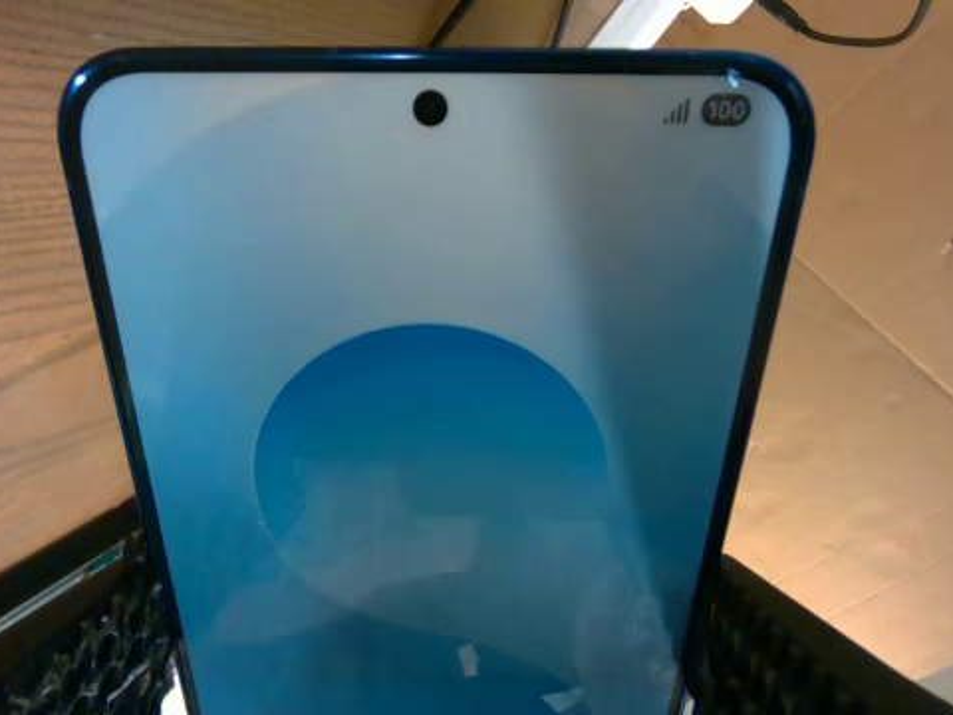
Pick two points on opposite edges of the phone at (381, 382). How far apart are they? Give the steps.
Real span ≈ 7.4 cm
Endpoints: (114, 382), (759, 382)
Span in pixels = 759 - 114 = 645 px
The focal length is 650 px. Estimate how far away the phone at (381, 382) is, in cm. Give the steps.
Depth = focal length × real span / span in pixels = 650 × 7.4 / 645 = 7.5 cm
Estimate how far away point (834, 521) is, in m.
0.836
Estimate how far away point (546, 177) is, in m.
0.067
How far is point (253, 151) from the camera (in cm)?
6.6
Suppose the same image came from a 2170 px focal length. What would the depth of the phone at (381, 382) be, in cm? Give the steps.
Depth = focal length × real span / span in pixels = 2170 × 7.4 / 645 = 24.9 cm
